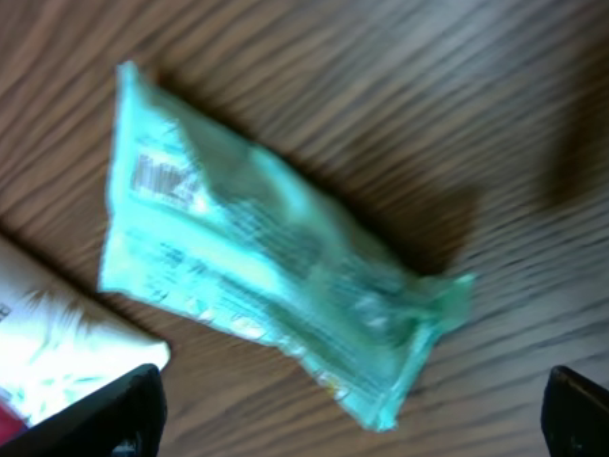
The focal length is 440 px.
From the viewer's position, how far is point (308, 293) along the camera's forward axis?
4.86 inches

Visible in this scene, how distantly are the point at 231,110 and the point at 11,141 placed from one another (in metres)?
0.12

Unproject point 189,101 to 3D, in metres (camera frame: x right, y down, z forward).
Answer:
(-0.038, -0.043, 0.153)

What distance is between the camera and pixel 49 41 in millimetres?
168

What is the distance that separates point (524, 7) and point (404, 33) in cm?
3.0

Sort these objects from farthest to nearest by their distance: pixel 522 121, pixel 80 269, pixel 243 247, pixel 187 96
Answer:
pixel 80 269 > pixel 187 96 > pixel 243 247 > pixel 522 121

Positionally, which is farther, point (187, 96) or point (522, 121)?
point (187, 96)

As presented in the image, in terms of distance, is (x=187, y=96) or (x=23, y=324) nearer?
(x=187, y=96)

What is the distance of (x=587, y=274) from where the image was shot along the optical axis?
11.9 cm

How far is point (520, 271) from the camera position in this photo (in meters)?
0.13

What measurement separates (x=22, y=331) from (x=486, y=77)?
20.8 cm

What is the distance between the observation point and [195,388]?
8.83 inches

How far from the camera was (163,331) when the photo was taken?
214 millimetres

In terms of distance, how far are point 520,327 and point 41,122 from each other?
198mm

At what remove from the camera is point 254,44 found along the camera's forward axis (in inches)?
5.28

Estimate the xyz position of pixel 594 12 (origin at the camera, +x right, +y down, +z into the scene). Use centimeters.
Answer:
(6.7, -5.0, 9.4)

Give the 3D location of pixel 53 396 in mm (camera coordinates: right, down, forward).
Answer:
(-112, 76, 210)

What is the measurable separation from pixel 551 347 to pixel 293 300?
3.32 inches

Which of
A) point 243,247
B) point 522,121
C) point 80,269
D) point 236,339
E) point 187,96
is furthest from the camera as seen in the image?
point 80,269

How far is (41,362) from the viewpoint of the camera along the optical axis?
20.4 centimetres

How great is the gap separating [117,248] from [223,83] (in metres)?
0.07

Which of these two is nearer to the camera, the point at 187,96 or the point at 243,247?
the point at 243,247

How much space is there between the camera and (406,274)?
0.382 feet
